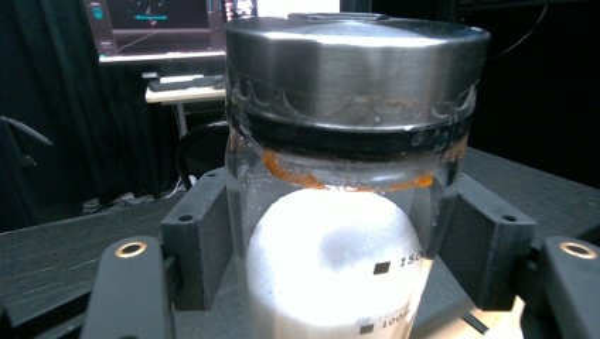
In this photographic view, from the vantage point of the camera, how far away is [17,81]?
159.7cm

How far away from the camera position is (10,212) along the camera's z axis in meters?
1.277

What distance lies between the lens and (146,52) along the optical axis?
1911 mm

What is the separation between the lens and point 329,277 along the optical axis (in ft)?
0.233

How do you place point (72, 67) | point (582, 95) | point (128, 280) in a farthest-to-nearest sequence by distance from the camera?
point (72, 67), point (582, 95), point (128, 280)

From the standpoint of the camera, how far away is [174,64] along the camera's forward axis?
2050 millimetres

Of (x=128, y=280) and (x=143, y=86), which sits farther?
(x=143, y=86)

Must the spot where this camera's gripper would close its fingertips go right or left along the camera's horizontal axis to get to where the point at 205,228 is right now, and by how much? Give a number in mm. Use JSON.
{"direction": "left", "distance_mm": 33}

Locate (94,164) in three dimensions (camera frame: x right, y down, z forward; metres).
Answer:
(-1.412, -0.037, 2.091)

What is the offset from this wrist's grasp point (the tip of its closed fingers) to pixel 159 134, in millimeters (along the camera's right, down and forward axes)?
(-1038, -263, 2121)

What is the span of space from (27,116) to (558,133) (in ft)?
7.841

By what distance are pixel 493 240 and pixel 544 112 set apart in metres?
1.204

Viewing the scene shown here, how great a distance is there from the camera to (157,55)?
6.299 ft

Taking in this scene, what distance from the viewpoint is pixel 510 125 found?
109.6cm

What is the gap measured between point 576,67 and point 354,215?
120.8 cm

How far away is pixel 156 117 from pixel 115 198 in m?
0.680

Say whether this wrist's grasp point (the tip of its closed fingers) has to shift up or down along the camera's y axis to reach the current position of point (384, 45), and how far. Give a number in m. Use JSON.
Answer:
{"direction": "up", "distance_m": 0.028}

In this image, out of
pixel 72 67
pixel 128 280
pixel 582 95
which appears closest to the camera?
pixel 128 280

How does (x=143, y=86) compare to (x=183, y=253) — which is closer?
(x=183, y=253)

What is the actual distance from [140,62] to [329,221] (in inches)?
85.55

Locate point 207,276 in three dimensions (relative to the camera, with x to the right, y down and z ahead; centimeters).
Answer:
(-2.4, 2.7, 7.9)

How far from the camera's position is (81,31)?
180.5cm

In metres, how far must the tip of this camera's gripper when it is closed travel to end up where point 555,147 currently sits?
1.183

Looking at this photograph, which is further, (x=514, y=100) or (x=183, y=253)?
(x=514, y=100)

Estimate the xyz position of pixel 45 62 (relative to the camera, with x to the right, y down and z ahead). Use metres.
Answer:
(-1.483, -0.626, 1.777)

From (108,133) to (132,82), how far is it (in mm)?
383

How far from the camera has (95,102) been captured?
196.9 cm
